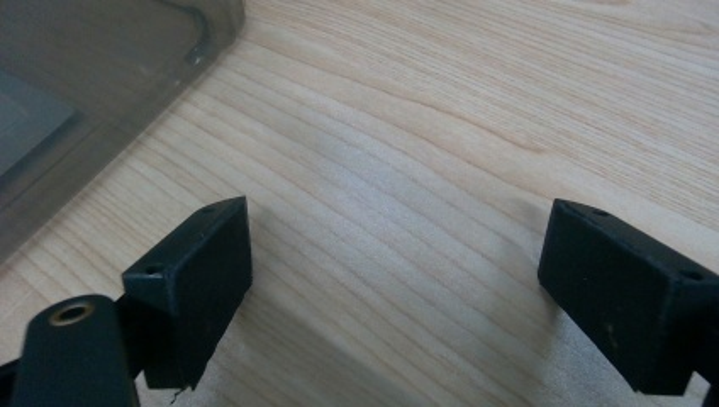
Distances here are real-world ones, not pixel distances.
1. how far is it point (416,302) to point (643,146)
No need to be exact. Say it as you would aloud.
Ninety-four millimetres.
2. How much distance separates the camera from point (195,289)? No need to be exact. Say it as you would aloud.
Sixty-six millimetres.
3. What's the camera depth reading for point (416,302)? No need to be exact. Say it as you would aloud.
Ninety-eight millimetres.
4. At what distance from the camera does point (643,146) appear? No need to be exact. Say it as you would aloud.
One hundred twenty-one millimetres.
